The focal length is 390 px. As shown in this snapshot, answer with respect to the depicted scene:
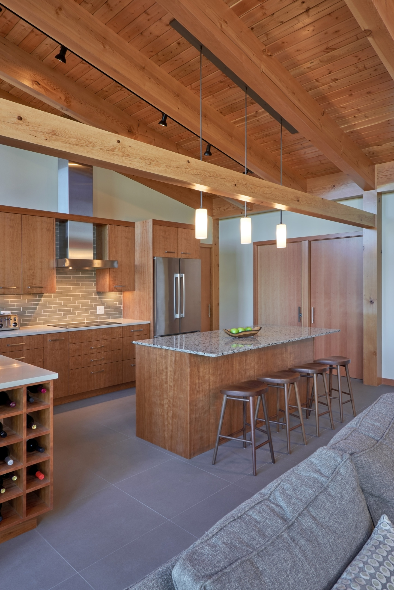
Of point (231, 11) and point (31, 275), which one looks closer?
point (231, 11)

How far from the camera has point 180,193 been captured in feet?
22.7

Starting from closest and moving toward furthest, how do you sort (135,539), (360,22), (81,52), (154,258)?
(135,539) → (360,22) → (81,52) → (154,258)

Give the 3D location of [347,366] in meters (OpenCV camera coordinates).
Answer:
(1.68, 0.79, 4.33)

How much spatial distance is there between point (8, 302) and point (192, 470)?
3135 mm

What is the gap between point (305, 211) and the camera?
14.0 ft

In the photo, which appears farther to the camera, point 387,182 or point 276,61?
point 387,182

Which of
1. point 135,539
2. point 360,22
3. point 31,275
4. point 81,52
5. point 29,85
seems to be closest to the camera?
point 135,539

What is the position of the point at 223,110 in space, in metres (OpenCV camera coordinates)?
(0.31, -2.16, 4.54)

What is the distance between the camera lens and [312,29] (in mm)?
3176

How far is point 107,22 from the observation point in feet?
11.0

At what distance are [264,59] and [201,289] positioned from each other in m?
4.48

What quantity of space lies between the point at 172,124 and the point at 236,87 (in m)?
1.33

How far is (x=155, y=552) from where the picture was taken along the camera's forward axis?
6.96 ft

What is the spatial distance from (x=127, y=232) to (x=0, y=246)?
5.93 feet

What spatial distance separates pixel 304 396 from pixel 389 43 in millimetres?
3678

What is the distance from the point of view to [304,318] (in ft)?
21.6

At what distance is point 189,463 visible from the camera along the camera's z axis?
3.18 meters

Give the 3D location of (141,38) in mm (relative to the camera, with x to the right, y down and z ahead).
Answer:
(-504, -2323, 3516)

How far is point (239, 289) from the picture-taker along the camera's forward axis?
7.57 metres

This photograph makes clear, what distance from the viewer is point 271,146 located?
532 cm

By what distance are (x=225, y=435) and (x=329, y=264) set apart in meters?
3.70

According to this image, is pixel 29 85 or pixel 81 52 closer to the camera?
pixel 81 52
